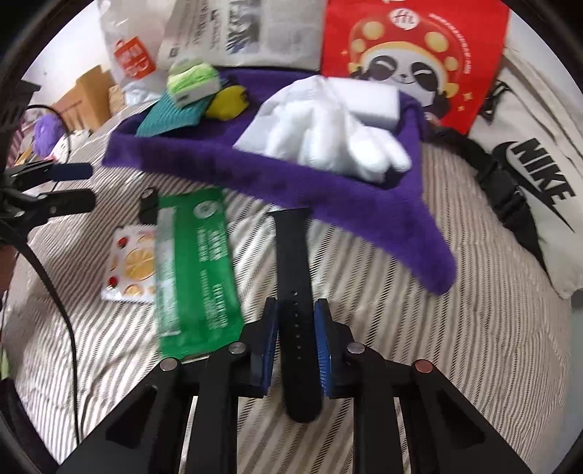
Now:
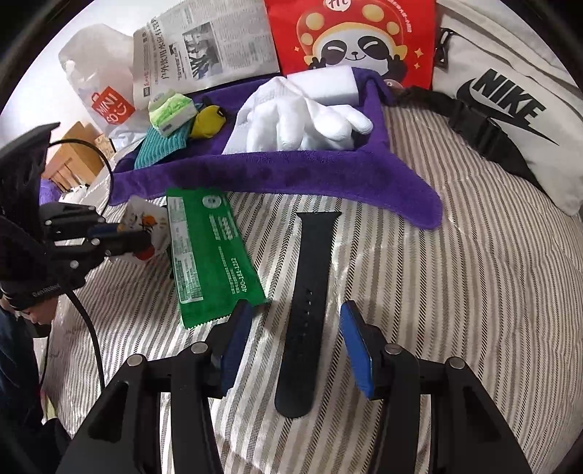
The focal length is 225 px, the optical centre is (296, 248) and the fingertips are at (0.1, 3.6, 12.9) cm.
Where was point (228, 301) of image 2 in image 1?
[204, 337]
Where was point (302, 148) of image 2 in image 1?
[329, 169]
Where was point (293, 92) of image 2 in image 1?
[330, 98]
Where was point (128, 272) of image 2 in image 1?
[101, 254]
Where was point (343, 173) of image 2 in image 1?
[366, 210]
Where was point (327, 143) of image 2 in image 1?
[357, 170]
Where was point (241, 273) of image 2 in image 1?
[223, 303]
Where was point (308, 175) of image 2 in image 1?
[326, 201]
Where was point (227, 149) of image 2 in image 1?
[241, 141]
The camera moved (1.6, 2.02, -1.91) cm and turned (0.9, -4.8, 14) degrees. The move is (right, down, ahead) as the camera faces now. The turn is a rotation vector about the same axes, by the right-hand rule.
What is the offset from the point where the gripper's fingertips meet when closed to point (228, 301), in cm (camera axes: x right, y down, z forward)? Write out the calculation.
Same point in image 1: (204, 337)
Lens distortion: too large to triangulate
Depth by eye ≈ 12.8 cm
Right of the camera ≈ -4.1 cm
Down from the camera ≈ 3.2 cm
From the fingertips = (right, down, depth) - fingertips = (-4.1, 3.2, 12.8) - (0.1, 3.6, 12.9) = (-4.2, -0.4, -0.1) cm
If I closed now, would that point be between the fingertips? maybe
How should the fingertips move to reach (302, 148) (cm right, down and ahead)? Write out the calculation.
Same point in image 1: (329, 169)
Lens distortion: small
With the camera's turn undone = (329, 169) rotated by (-0.9, 4.8, -14) degrees = (328, 164)
Disparity in x = 328 - 302 = 26 px
Pixels from centre = 328 - 296 = 32 px
Depth = (focal length * move right - pixels from centre * move ahead) / disparity = (225 * 1.6 - 32 * (-1.91)) / 26 = (360 - (-61.12)) / 26 = 421.12 / 26 = 16.2 cm
Right of the camera ≈ 0.5 cm
Down from the camera ≈ -7.7 cm
From the fingertips = (right, down, depth) - fingertips = (0.5, -7.7, 16.2) - (0.1, 3.6, 12.9) = (0.4, -11.3, 3.3) cm
If I closed now, would that point be between the fingertips? no
